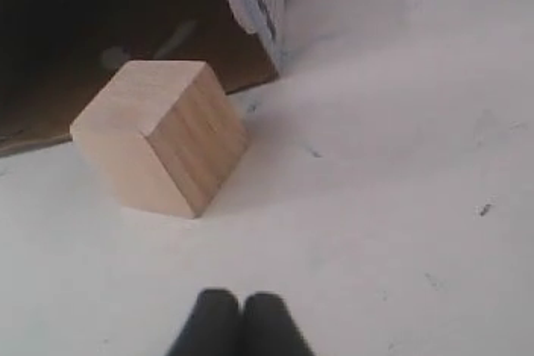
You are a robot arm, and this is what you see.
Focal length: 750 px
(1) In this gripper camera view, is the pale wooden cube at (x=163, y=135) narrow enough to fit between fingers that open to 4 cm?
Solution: No
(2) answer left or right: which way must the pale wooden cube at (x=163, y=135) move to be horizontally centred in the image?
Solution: right
